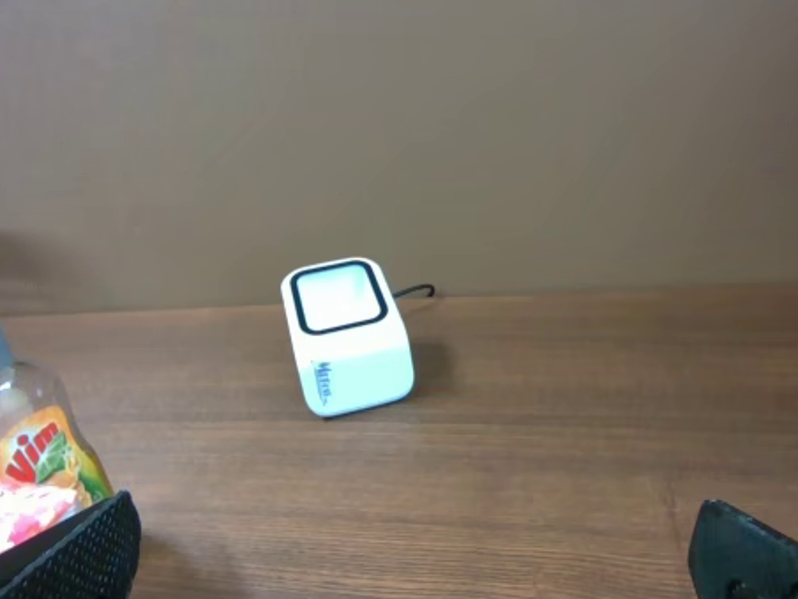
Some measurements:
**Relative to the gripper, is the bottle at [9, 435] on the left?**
yes

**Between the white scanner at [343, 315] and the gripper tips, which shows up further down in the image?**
In the image, the gripper tips appear further down.

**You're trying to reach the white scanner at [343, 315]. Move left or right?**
In the photo, the white scanner at [343, 315] is found to the left of the gripper.

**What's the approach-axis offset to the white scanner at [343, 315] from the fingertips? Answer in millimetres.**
The forward offset of the white scanner at [343, 315] from the gripper's fingertips along the approach axis is 349 millimetres.

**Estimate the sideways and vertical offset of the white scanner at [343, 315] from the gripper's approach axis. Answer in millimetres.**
Aligning the claw with the white scanner at [343, 315] in the tool frame takes 60 millimetres to the left and 120 millimetres down.

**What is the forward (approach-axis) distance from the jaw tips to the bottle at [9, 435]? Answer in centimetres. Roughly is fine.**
Along the gripper's pointing direction, the bottle at [9, 435] lies ahead of the fingertips by 16 centimetres.

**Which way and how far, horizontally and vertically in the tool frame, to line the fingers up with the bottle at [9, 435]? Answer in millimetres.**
The alignment correction needed for the bottle at [9, 435] in the gripper frame is 204 millimetres to the left and 101 millimetres down.

